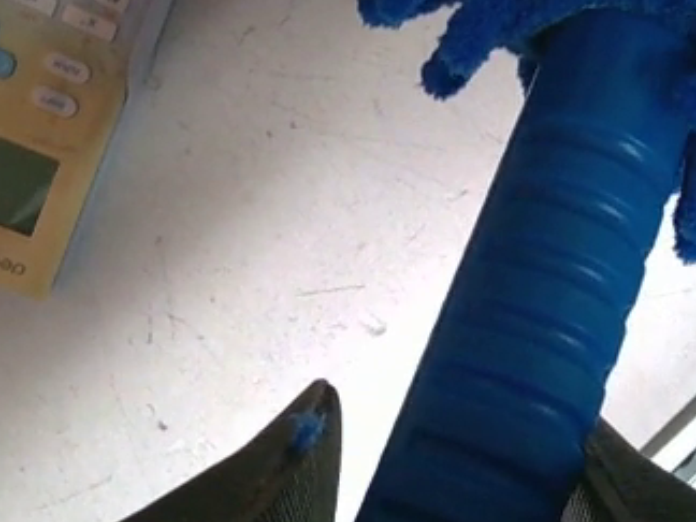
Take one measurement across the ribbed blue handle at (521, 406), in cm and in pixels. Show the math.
Real span ≈ 2.5 cm
Edge pixels: (419, 371), (592, 431)
Apparent span = √((592 − 419)² + (431 − 371)²) = 183 px
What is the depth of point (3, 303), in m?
0.247
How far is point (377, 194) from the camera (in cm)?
27.3
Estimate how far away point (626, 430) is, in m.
0.307
